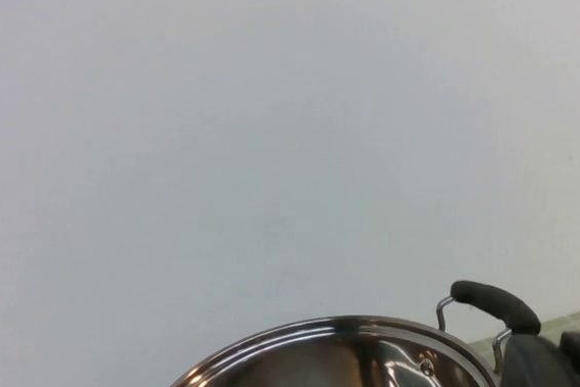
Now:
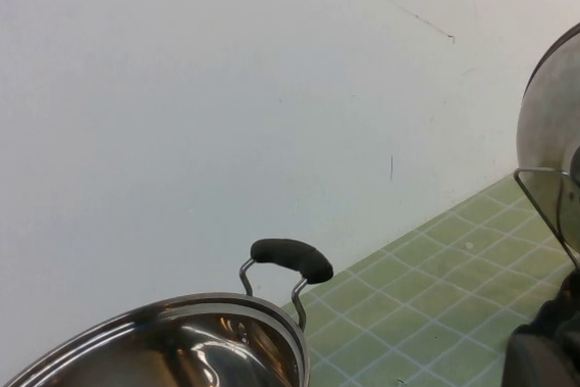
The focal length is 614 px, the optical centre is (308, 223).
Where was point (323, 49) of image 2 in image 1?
[559, 106]
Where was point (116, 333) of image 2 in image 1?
[318, 333]
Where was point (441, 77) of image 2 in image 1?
out of view
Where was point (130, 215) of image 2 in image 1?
[342, 228]
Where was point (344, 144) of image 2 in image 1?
[555, 202]
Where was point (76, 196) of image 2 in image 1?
[303, 201]
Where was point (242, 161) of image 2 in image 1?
[452, 199]
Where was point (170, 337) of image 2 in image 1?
[368, 349]
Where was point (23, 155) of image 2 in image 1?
[271, 157]
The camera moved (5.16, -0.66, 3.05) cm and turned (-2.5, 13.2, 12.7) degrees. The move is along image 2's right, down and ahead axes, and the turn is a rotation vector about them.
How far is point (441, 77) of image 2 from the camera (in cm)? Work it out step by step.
Same point in image 1: out of view, so can't triangulate
Estimated depth ≈ 67.4 cm
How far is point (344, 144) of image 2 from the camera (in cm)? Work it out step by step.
Same point in image 1: (555, 202)
Lens distortion: small
With the camera's turn undone = (555, 202) rotated by (2.5, -13.2, -12.7) degrees = (391, 142)
Shift in x = 391 − 344 = 47 px
Pixels from centre = 391 − 308 = 83 px
Depth = (focal length × move right − pixels from centre × move ahead) ÷ shift = (614 × 5.16 − 83 × 3.05) ÷ 47 = (3168.24 − 253.15) ÷ 47 = 2915.09 ÷ 47 = 62.0 cm
